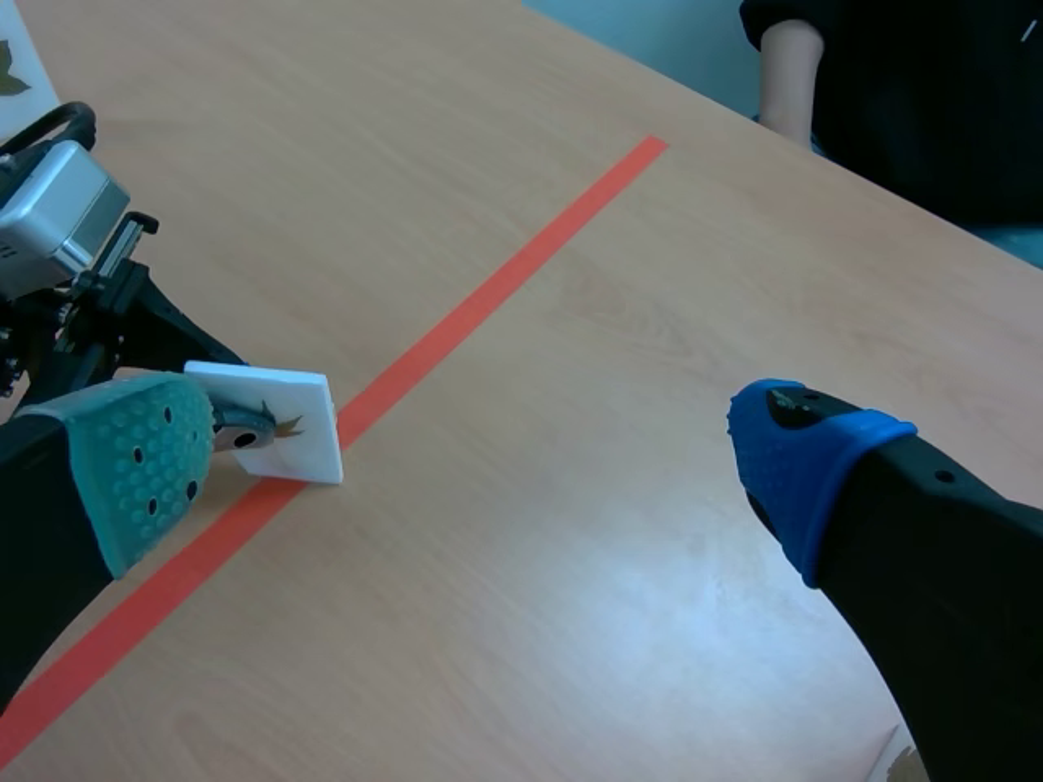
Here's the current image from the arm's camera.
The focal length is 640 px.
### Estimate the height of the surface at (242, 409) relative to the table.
7.0 cm

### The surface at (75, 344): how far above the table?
11.5 cm

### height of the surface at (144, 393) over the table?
24.5 cm

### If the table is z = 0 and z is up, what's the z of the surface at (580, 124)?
0.0 cm

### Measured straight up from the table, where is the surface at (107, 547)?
23.7 cm

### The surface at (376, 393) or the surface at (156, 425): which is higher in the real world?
The surface at (156, 425)

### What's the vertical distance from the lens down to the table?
33.1 cm

